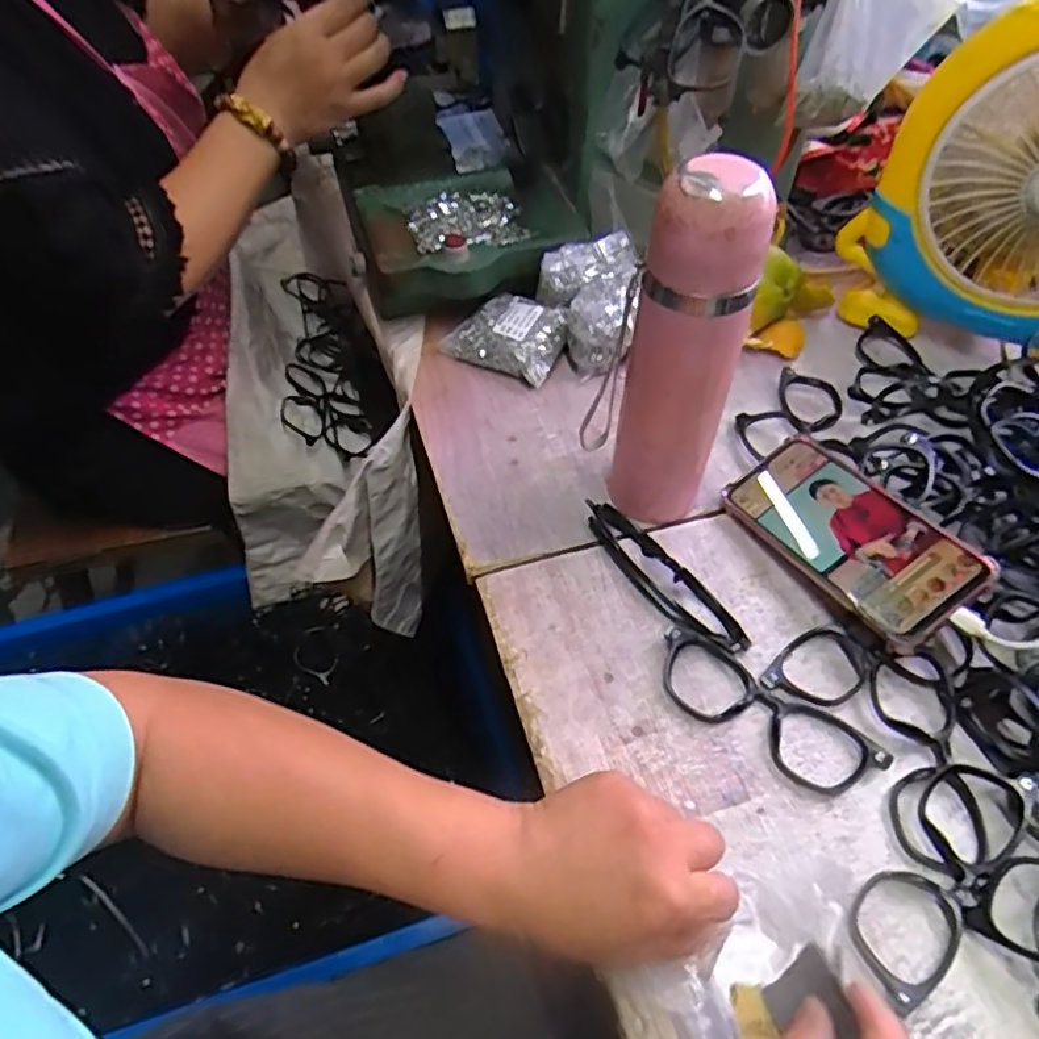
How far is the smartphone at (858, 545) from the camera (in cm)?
49.3
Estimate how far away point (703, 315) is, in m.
0.433
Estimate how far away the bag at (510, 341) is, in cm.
64.7
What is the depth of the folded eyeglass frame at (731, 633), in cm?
49.2
